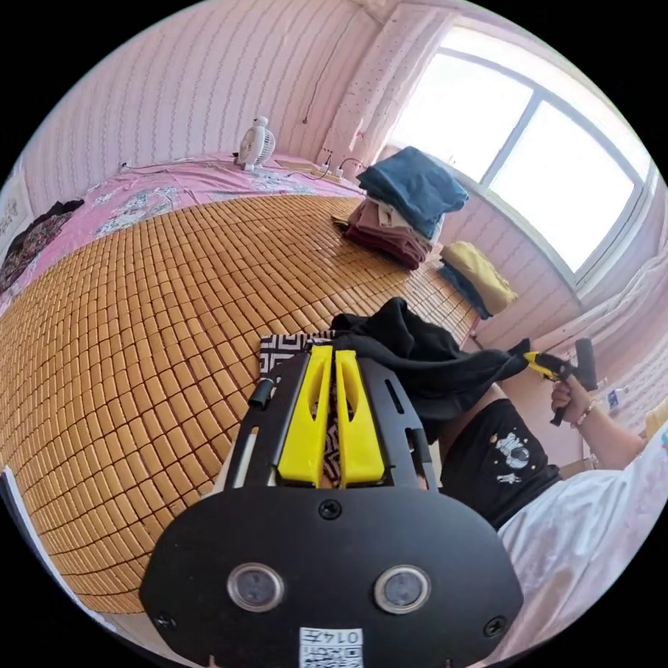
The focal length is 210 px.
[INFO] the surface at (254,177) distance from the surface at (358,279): 77.5 centimetres
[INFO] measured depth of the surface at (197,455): 18.2 centimetres
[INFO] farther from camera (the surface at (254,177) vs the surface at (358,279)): the surface at (254,177)
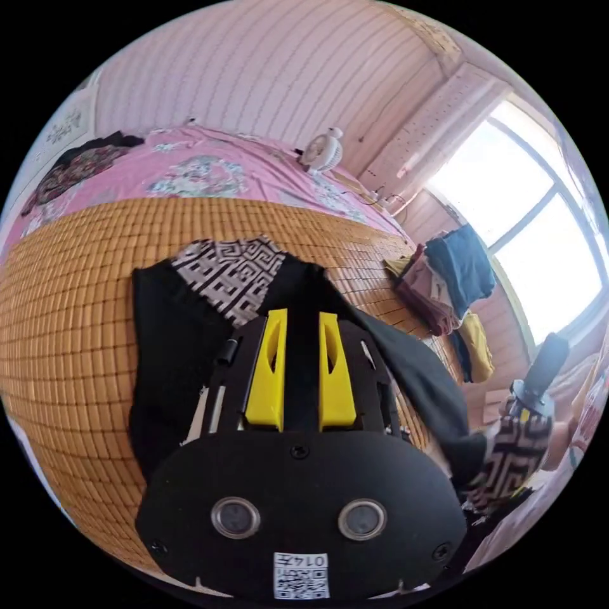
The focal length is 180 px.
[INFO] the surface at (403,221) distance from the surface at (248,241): 154.3 centimetres
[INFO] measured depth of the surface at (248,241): 34.1 centimetres
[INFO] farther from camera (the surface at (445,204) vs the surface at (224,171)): the surface at (445,204)
